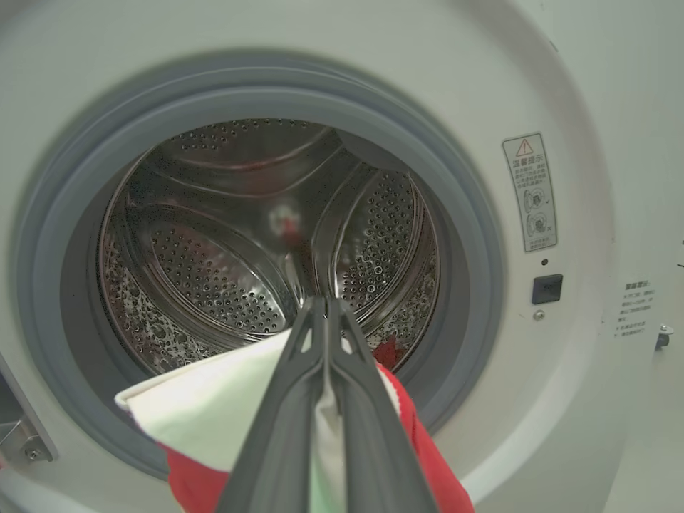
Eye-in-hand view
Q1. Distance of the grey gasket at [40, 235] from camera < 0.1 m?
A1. no

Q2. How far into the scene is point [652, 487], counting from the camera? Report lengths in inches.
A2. 21.7 in

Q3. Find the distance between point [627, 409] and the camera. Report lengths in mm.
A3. 289 mm

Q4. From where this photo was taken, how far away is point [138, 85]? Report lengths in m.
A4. 0.170 m

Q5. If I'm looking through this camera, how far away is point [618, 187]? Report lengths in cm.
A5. 21.6 cm

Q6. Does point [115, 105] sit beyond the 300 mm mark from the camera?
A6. no

